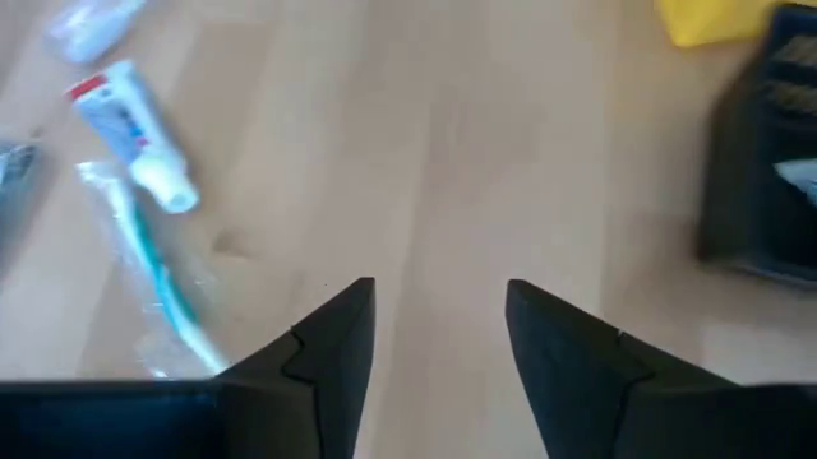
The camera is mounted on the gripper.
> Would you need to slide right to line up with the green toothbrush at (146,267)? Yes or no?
No
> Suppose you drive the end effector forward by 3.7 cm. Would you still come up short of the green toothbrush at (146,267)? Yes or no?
Yes
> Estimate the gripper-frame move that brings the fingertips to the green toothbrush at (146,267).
13.8 cm to the left / 3.2 cm down / 8.5 cm forward
